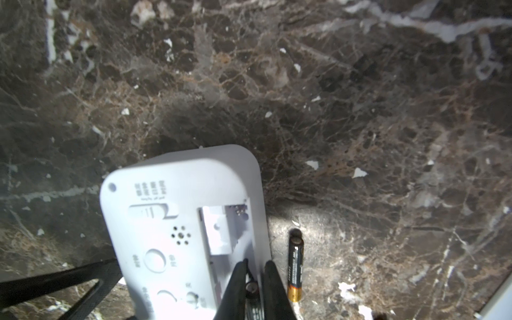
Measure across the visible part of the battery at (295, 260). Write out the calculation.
True span: about 4.5 cm
Opposite edges: (294, 302), (296, 236)
Span in the image = sqrt((296 - 294)^2 + (302 - 236)^2) = 66 px
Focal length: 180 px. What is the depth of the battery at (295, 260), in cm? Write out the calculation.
Distance from the camera = focal length * true span / span in the image = 180 * 4.5 / 66 = 12.3 cm
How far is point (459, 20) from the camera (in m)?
0.089
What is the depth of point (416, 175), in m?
0.107
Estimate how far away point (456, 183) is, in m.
0.104
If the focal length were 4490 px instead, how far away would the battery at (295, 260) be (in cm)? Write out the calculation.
Distance from the camera = focal length * true span / span in the image = 4490 * 4.5 / 66 = 306.1 cm
